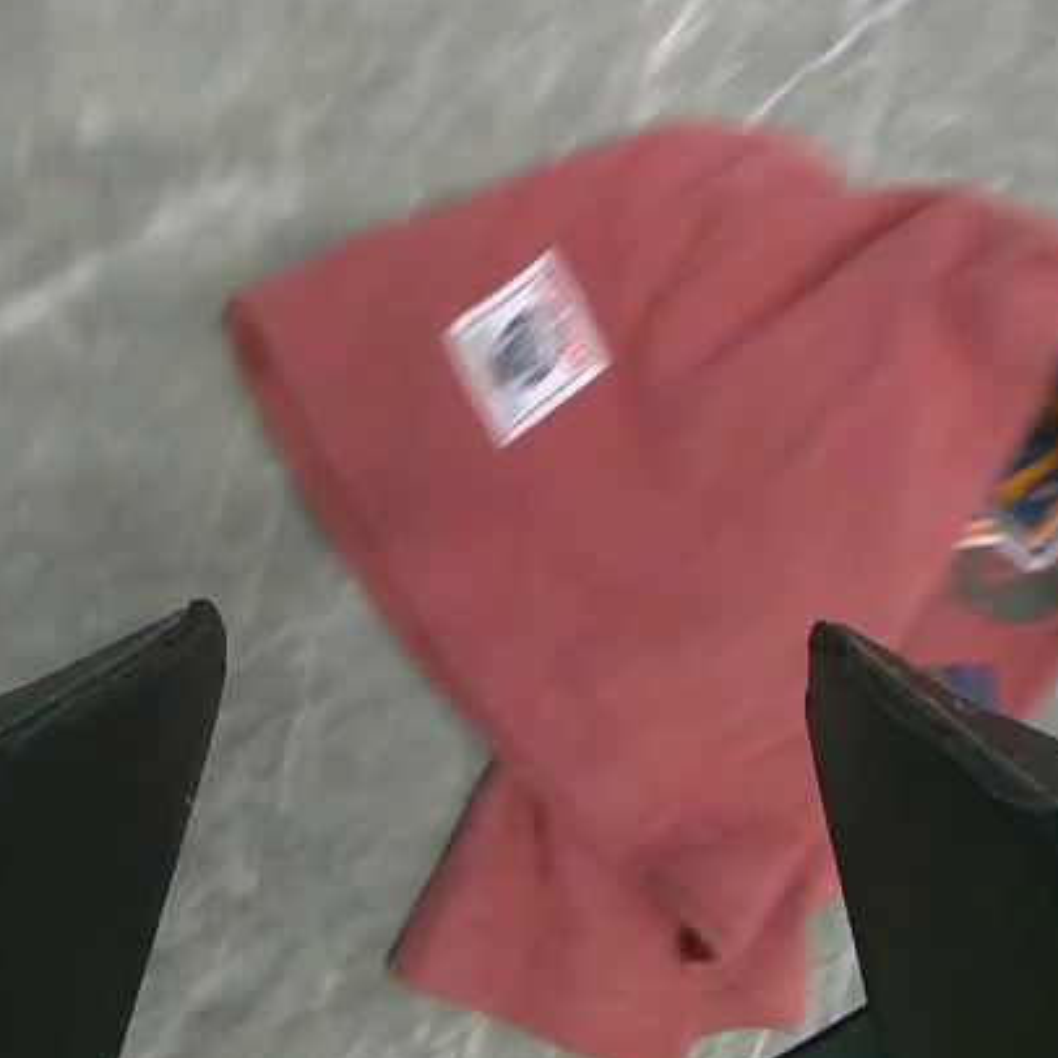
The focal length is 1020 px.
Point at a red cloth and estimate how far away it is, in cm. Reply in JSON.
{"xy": [611, 582], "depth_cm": 29.5}
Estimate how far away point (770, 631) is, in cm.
29.6
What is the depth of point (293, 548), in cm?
26.4
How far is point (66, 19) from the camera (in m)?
0.222
